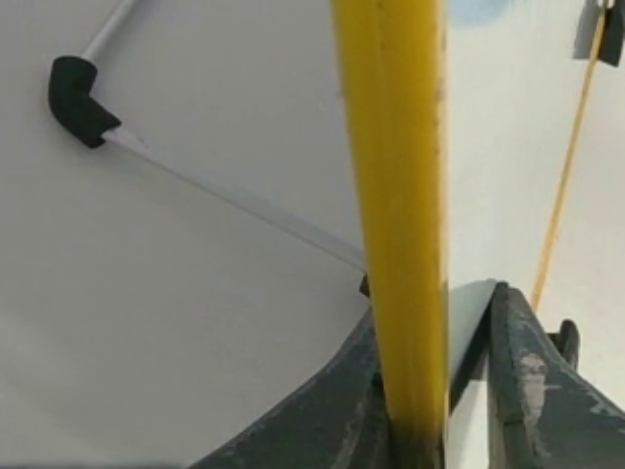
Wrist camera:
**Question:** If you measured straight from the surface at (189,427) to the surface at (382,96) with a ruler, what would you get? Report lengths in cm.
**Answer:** 18 cm

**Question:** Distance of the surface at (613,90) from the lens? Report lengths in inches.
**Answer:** 14 in

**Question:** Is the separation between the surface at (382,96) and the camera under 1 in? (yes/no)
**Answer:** no

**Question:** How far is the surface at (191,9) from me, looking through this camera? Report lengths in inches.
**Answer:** 11 in

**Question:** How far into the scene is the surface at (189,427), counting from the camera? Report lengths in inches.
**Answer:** 9 in

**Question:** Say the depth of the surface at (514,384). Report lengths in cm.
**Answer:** 10 cm

